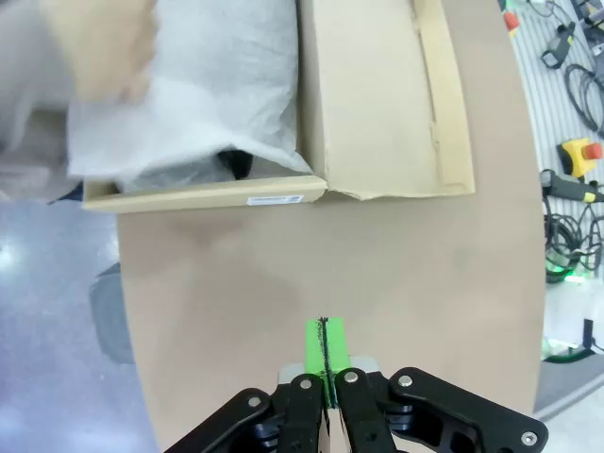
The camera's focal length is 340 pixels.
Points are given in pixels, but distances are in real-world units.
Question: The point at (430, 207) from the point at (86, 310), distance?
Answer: My estimate is 131.3 centimetres.

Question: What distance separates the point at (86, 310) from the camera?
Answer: 114.9 centimetres, roughly.

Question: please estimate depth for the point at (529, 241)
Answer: 44.8 centimetres or so.

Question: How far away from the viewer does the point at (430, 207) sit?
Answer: Roughly 41.8 centimetres.

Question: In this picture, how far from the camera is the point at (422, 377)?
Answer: 9.5 centimetres or so.

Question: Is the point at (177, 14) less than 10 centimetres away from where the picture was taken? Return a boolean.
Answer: false

